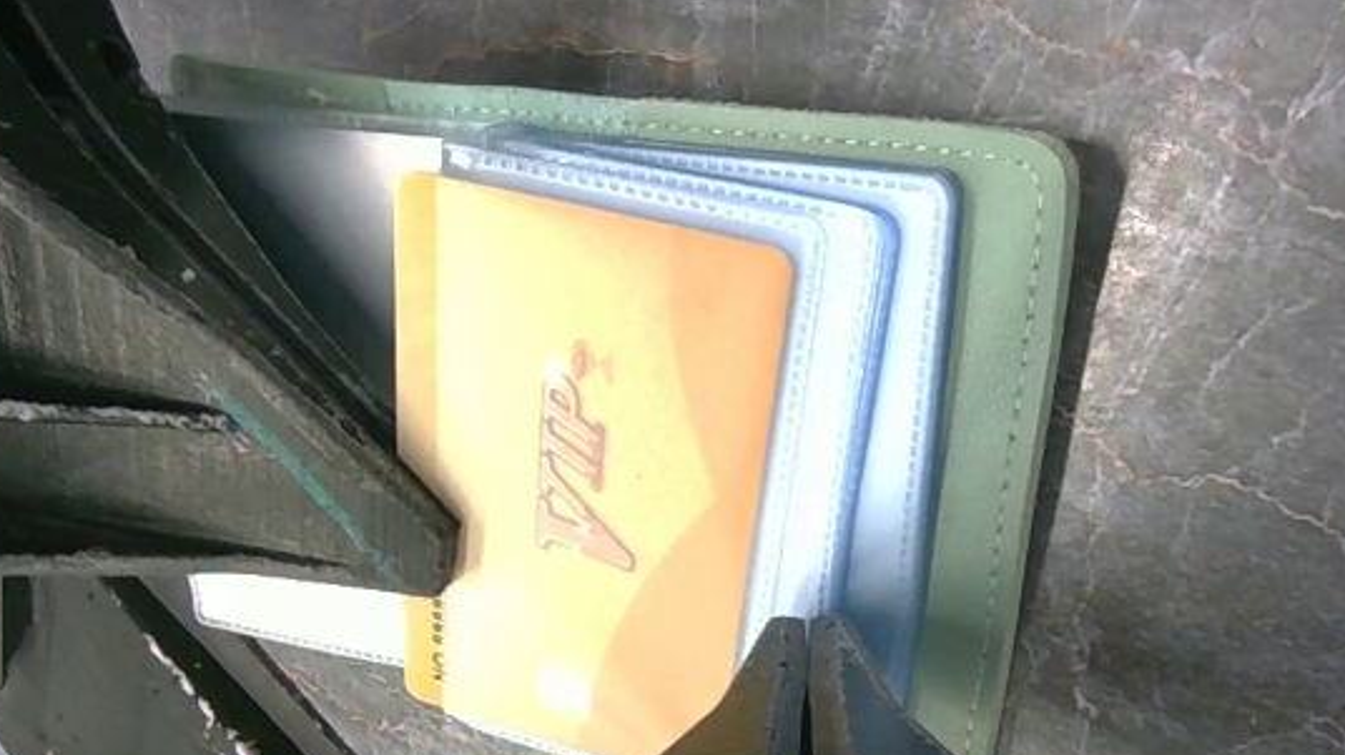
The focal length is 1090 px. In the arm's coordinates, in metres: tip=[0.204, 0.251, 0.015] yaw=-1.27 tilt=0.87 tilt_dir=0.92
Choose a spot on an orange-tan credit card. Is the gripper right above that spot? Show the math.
Orange-tan credit card: pixel (593, 322)
Going straight down, the gripper lands at: (848, 620)
Error right in the picture ~ -0.024 m
Error up in the picture ~ 0.043 m
Picture right, in the arm's axes = (cos(yaw), sin(yaw)) = (cos(-1.27), sin(-1.27)) = (0.296, -0.955)
Picture up, in the arm's axes = (-sin(yaw), cos(yaw)) = (0.955, 0.296)
Move = error right * picture right + error up * picture up = -0.024 * (0.296, -0.955) + 0.043 * (0.955, 0.296) = (0.034, 0.036) m
Target = tip + move = (0.204, 0.251) + (0.034, 0.036) = (0.238, 0.287) m
Length of the move = sqrt(0.034**2 + 0.036**2) = 0.050 m
Lined up (within 0.02 m)? 0.050 >= 0.02, so no
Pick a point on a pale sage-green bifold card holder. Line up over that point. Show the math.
Pale sage-green bifold card holder: pixel (1015, 171)
Going straight down, the gripper lands at: (848, 620)
Error right in the picture ~ 0.027 m
Error up in the picture ~ 0.061 m
Picture right, in the arm's axes = (cos(yaw), sin(yaw)) = (cos(-1.27), sin(-1.27)) = (0.296, -0.955)
Picture up, in the arm's axes = (-sin(yaw), cos(yaw)) = (0.955, 0.296)
Move = error right * picture right + error up * picture up = 0.027 * (0.296, -0.955) + 0.061 * (0.955, 0.296) = (0.066, -0.008) m
Target = tip + move = (0.204, 0.251) + (0.066, -0.008) = (0.270, 0.243) m
Length of the move = sqrt(0.066**2 + (-0.008)**2) = 0.066 m
Lined up before moving (within 0.02 m)? 0.066 >= 0.02, so no
